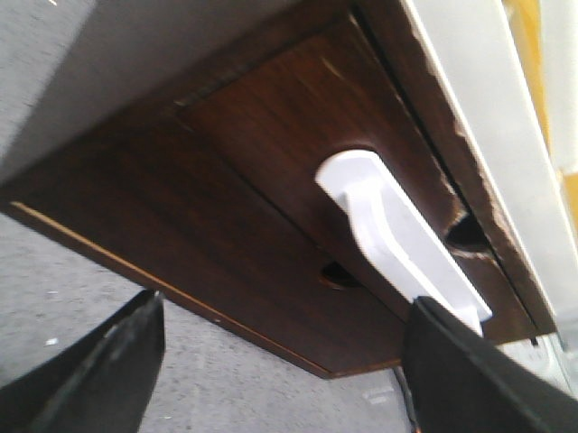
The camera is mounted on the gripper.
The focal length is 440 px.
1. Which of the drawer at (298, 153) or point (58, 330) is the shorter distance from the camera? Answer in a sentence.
Between point (58, 330) and the drawer at (298, 153), the nearer to the camera turns out to be the drawer at (298, 153).
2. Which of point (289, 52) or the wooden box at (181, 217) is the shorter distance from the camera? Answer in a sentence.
Between the wooden box at (181, 217) and point (289, 52), the nearer to the camera turns out to be point (289, 52).
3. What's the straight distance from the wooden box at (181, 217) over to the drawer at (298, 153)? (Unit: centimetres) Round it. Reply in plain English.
Straight-line distance, the wooden box at (181, 217) to the drawer at (298, 153): 8cm.
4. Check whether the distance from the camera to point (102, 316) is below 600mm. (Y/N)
Y
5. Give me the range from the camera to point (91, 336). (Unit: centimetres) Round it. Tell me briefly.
The camera is separated from point (91, 336) by 9cm.
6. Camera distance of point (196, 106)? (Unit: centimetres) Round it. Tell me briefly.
The camera sees point (196, 106) at a depth of 18cm.
